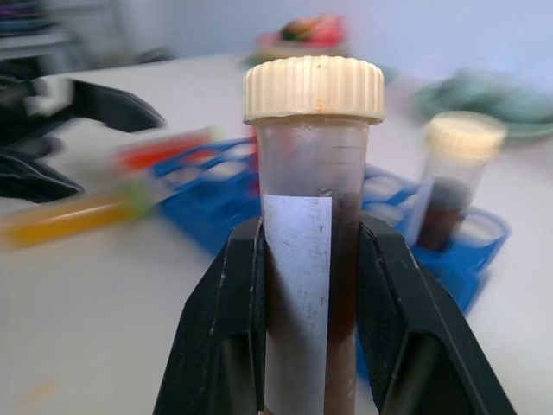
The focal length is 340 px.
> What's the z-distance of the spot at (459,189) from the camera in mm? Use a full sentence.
The spot at (459,189) is at a depth of 187mm.
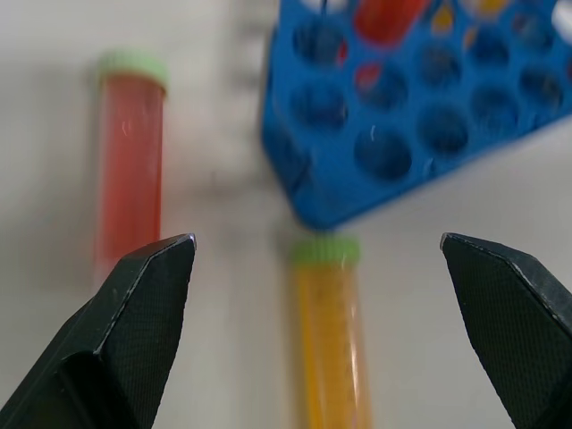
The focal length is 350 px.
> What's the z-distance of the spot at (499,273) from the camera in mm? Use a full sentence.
The spot at (499,273) is at a depth of 75mm.
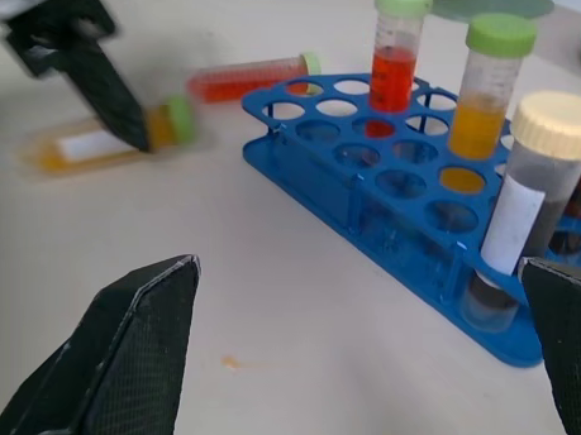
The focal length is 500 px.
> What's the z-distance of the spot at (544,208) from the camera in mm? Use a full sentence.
The spot at (544,208) is at a depth of 195mm.
